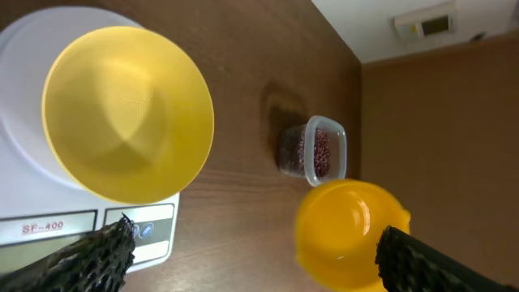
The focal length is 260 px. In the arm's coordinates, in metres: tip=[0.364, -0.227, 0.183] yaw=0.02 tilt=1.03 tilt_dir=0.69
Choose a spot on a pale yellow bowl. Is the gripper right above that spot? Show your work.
Pale yellow bowl: pixel (126, 106)
Going straight down, the gripper lands at: (78, 203)
Offset right in the image: about 0.022 m
Offset up in the image: about 0.077 m
Image right, in the arm's axes = (cos(yaw), sin(yaw)) = (cos(0.02), sin(0.02)) = (1.000, 0.020)
Image up, in the arm's axes = (-sin(yaw), cos(yaw)) = (-0.020, 1.000)
Move = offset right * image right + offset up * image up = 0.022 * (1.000, 0.020) + 0.077 * (-0.020, 1.000) = (0.020, 0.077) m
New position = tip + move = (0.364, -0.227) + (0.020, 0.077) = (0.384, -0.150) m
Distance to move = sqrt(0.020^2 + 0.077^2) = 0.080 m
Lined up (within 0.02 m)? 0.080 >= 0.02, so no
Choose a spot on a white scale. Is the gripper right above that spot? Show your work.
White scale: pixel (51, 212)
Going straight down, the gripper lands at: (78, 203)
Offset right in the image: about -0.016 m
Offset up in the image: about -0.005 m
Image right, in the arm's axes = (cos(yaw), sin(yaw)) = (cos(0.02), sin(0.02)) = (1.000, 0.020)
Image up, in the arm's axes = (-sin(yaw), cos(yaw)) = (-0.020, 1.000)
Move = offset right * image right + offset up * image up = -0.016 * (1.000, 0.020) + (-0.005) * (-0.020, 1.000) = (-0.016, -0.005) m
New position = tip + move = (0.364, -0.227) + (-0.016, -0.005) = (0.348, -0.232) m
Distance to move = sqrt((-0.016)^2 + (-0.005)^2) = 0.017 m
Lined up (within 0.02 m)? 0.017 < 0.02, so yes
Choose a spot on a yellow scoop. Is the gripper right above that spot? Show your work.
Yellow scoop: pixel (349, 209)
Going straight down, the gripper lands at: (78, 203)
Offset right in the image: about 0.090 m
Offset up in the image: about 0.002 m
Image right, in the arm's axes = (cos(yaw), sin(yaw)) = (cos(0.02), sin(0.02)) = (1.000, 0.020)
Image up, in the arm's axes = (-sin(yaw), cos(yaw)) = (-0.020, 1.000)
Move = offset right * image right + offset up * image up = 0.090 * (1.000, 0.020) + 0.002 * (-0.020, 1.000) = (0.090, 0.004) m
New position = tip + move = (0.364, -0.227) + (0.090, 0.004) = (0.454, -0.223) m
Distance to move = sqrt(0.090^2 + 0.004^2) = 0.090 m
Lined up (within 0.02 m)? 0.090 >= 0.02, so no
